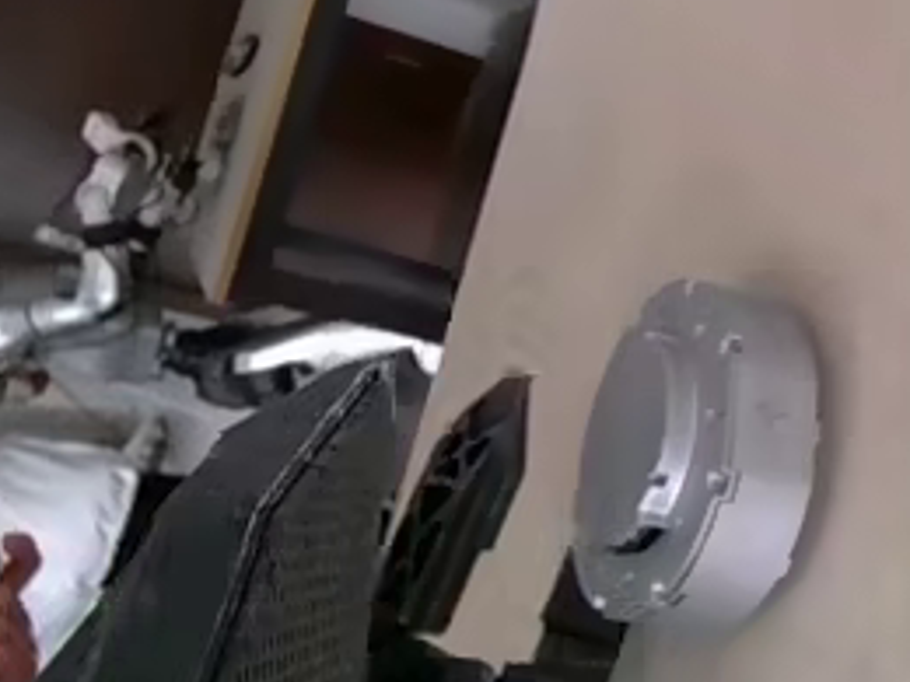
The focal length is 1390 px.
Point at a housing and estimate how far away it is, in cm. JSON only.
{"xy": [698, 449], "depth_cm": 33.8}
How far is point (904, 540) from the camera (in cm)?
29.5
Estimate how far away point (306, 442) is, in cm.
8.9
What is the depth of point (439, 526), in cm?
37.9
